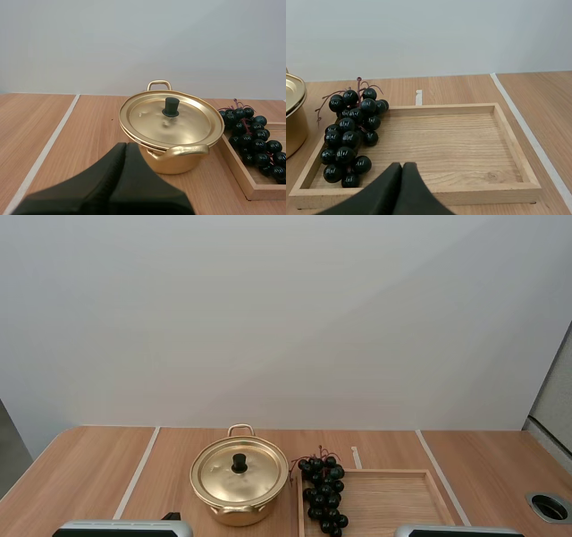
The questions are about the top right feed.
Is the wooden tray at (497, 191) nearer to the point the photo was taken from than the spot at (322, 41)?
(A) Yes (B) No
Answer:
A
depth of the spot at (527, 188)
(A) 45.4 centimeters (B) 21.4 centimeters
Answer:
B
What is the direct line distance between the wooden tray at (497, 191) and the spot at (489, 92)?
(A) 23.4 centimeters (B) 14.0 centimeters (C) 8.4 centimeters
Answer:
A
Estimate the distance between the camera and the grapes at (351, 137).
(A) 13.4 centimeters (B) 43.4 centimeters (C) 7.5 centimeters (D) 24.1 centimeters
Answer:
D
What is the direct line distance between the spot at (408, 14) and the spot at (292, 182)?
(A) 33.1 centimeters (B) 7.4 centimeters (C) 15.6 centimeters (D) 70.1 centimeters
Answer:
A
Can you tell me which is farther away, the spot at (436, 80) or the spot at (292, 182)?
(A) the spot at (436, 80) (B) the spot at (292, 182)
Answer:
A
